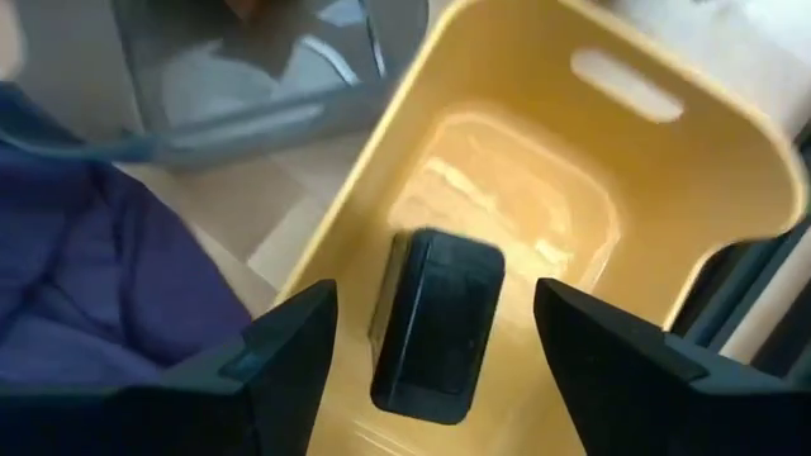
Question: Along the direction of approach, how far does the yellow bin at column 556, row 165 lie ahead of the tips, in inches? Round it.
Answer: around 5 inches

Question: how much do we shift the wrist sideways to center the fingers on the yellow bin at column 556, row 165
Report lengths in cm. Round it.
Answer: right by 7 centimetres

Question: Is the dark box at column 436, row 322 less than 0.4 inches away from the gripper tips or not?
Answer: nope

